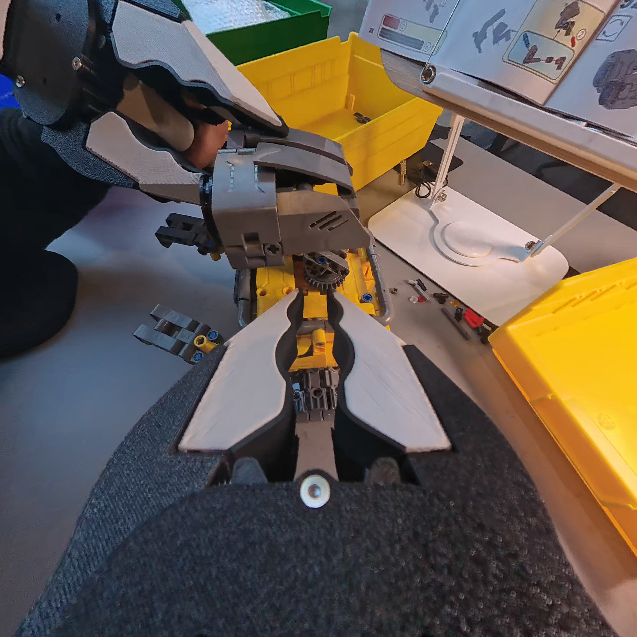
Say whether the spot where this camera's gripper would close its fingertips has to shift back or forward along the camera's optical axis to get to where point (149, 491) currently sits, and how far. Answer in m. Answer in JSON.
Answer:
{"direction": "back", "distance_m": 0.098}

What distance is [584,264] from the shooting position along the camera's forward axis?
347 mm

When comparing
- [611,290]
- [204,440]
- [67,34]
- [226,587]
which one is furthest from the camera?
[611,290]

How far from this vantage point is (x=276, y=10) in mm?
560

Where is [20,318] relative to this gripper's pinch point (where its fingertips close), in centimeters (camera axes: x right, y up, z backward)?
(-28.3, -1.5, -10.2)

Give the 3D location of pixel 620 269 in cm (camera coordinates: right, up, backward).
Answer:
(24.0, 3.9, -21.2)

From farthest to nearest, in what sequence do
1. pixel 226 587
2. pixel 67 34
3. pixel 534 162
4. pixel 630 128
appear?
pixel 534 162, pixel 630 128, pixel 67 34, pixel 226 587

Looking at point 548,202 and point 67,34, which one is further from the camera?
point 548,202

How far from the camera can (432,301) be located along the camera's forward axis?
1.013 ft

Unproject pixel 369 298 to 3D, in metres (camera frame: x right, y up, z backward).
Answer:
(0.032, 0.013, -0.167)

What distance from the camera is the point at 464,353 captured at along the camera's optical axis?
0.277 metres

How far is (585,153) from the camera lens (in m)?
0.184

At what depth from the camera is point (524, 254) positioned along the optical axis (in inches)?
13.26

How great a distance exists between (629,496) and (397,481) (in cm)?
23.8

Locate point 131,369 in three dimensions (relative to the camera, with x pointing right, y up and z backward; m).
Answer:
(-0.178, -0.048, -0.254)

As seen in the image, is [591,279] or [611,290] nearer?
[591,279]

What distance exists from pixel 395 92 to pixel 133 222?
457mm

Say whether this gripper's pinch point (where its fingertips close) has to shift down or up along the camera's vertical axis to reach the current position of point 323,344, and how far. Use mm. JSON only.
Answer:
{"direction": "down", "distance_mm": 29}

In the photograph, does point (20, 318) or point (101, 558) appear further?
point (20, 318)

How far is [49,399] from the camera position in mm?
236

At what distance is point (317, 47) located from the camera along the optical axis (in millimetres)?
416

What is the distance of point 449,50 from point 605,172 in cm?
15.0

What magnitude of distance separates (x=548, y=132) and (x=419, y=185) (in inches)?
8.89

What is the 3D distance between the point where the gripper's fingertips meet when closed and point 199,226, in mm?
121

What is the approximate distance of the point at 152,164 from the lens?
0.138 metres

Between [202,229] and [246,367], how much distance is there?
161mm

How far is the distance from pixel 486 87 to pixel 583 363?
274mm
